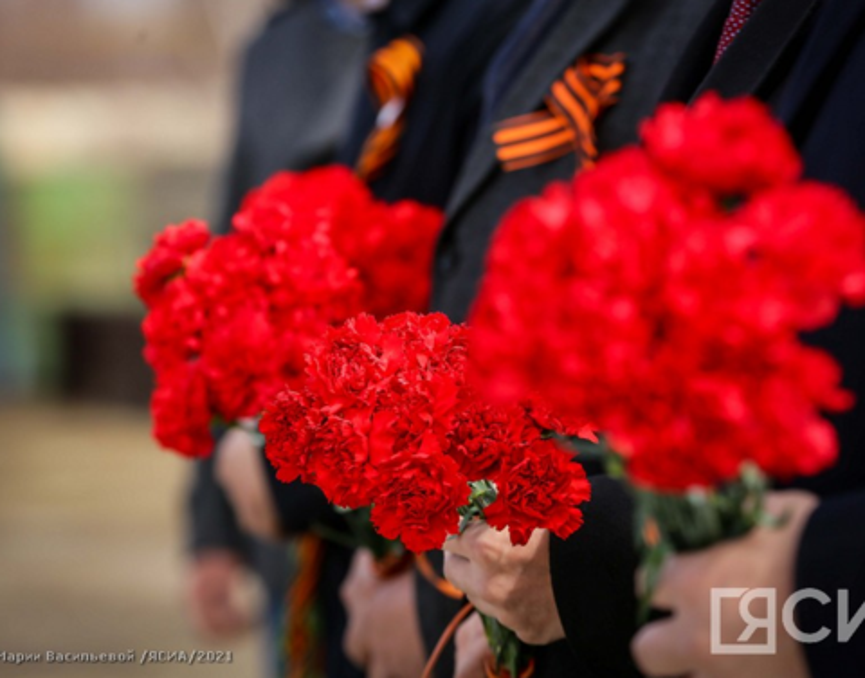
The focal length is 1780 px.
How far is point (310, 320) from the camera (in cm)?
114.2
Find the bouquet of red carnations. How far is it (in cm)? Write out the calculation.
Position in the image: (269, 294)
Edges: (154, 392), (417, 204)
Size in pixels = √((417 − 154)² + (392 − 204)²) = 323 px
Real size ≈ 20.7 cm
Depth = focal length × real size ÷ size in pixels = 1780 × 20.7 ÷ 323 = 114.1 cm
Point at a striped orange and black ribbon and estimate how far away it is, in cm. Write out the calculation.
Position in the image: (390, 101)
Edges: (368, 181), (404, 36)
Size in pixels = √((404 − 368)² + (181 − 36)²) = 149 px
Real size ≈ 13.0 cm
Depth = focal length × real size ÷ size in pixels = 1780 × 13.0 ÷ 149 = 155.3 cm
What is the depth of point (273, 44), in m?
2.242
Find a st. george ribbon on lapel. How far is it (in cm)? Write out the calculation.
Position in the image: (563, 116)
Edges: (503, 168), (624, 62)
Size in pixels = √((624 − 503)² + (168 − 62)²) = 161 px
Real size ≈ 11.3 cm
Depth = focal length × real size ÷ size in pixels = 1780 × 11.3 ÷ 161 = 124.9 cm
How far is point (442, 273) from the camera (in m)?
1.339
